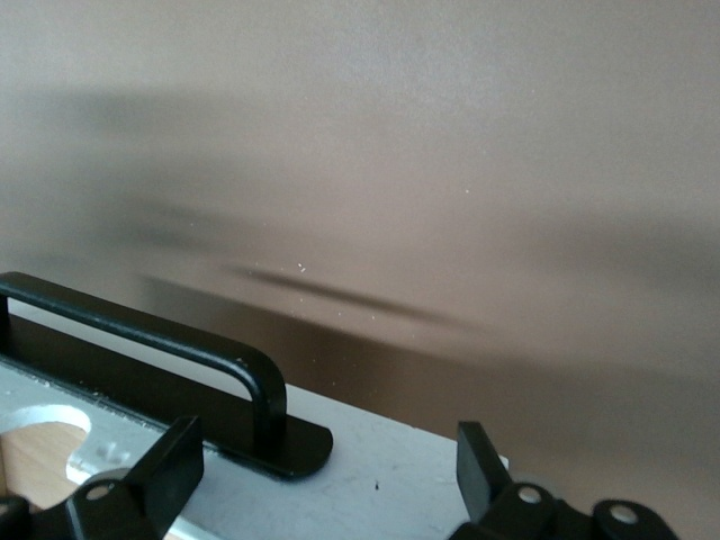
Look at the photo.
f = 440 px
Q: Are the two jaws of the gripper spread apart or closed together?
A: Spread apart
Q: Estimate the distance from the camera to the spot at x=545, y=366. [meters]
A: 0.260
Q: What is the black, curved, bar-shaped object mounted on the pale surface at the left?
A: A handle
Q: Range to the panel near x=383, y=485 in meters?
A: 0.153
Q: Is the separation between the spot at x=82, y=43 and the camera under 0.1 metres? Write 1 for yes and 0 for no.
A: 0
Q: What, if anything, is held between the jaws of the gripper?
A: The gripper is not holding anything between its jaws.
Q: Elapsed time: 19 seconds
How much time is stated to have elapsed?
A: 19 seconds
